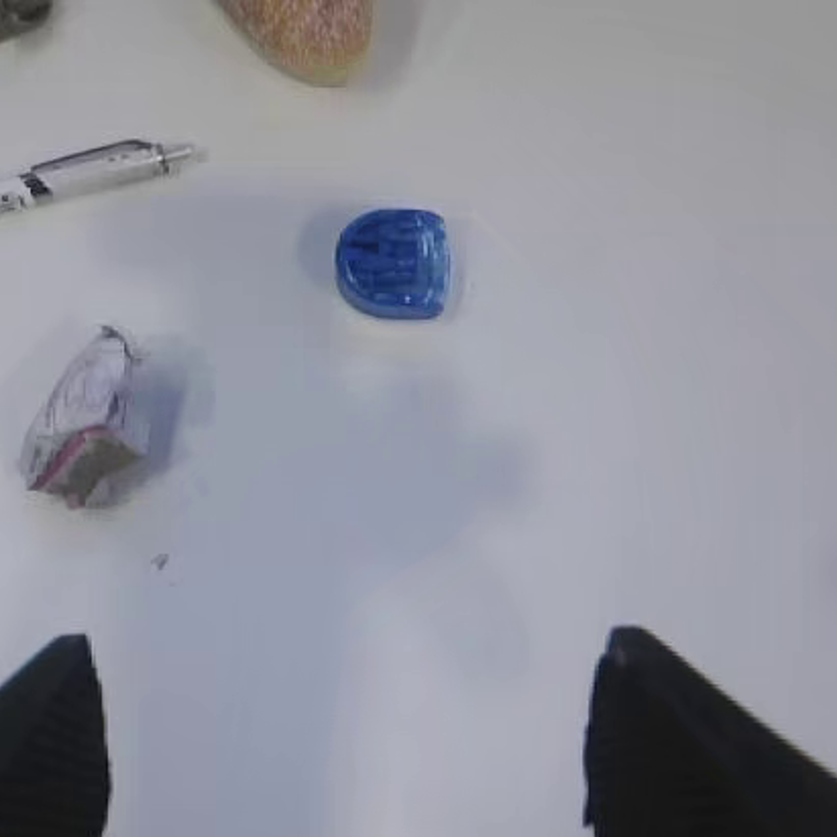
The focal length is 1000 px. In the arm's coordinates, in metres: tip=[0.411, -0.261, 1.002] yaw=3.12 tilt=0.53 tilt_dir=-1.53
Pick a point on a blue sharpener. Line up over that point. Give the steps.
Blue sharpener: pixel (398, 263)
Where the gripper would land: (350, 589)
Error right in the picture ≈ 0.017 m
Error up in the picture ≈ 0.111 m
Picture right, in the arm's axes = (cos(yaw), sin(yaw)) = (cos(3.12), sin(3.12)) = (-1.000, 0.022)
Picture up, in the arm's axes = (-sin(yaw), cos(yaw)) = (-0.022, -1.000)
Move = error right × picture right + error up × picture up = 0.017 × (-1.000, 0.022) + 0.111 × (-0.022, -1.000) = (-0.019, -0.111) m
Goal = tip + move = (0.411, -0.261) + (-0.019, -0.111) = (0.392, -0.372) m
Distance to move = √((-0.019)² + (-0.111)²) = 0.113 m
Lined up to begin with (within 0.02 m)? 0.113 ≥ 0.02, so no
